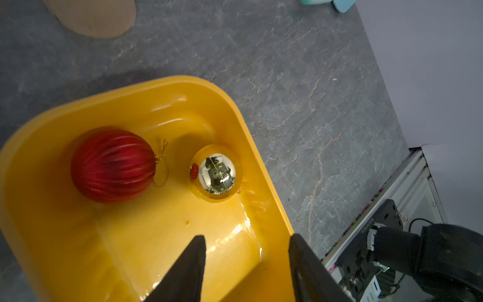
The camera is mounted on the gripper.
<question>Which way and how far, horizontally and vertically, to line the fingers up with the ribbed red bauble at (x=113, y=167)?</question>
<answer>left 9.8cm, up 1.9cm</answer>
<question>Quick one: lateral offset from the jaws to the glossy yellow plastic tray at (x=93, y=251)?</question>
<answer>left 13.2cm</answer>
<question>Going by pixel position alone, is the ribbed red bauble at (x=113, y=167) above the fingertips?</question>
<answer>yes</answer>
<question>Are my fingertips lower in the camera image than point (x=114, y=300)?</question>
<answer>no</answer>
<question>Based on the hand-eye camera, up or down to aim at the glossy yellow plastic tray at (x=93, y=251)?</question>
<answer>down</answer>
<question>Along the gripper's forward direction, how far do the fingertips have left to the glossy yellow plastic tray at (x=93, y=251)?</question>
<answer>3.2cm</answer>
